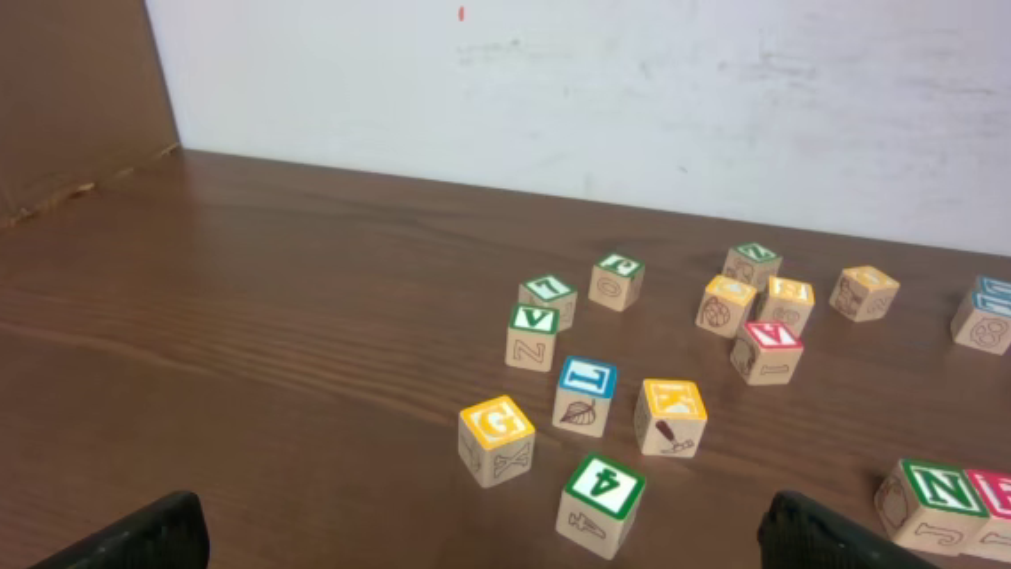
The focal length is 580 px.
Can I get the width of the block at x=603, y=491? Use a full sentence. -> Side to side, the width of the block at x=603, y=491 is about 3.3 centimetres.
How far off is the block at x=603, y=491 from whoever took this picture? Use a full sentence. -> In this image, the depth of the block at x=603, y=491 is roughly 26.2 centimetres.
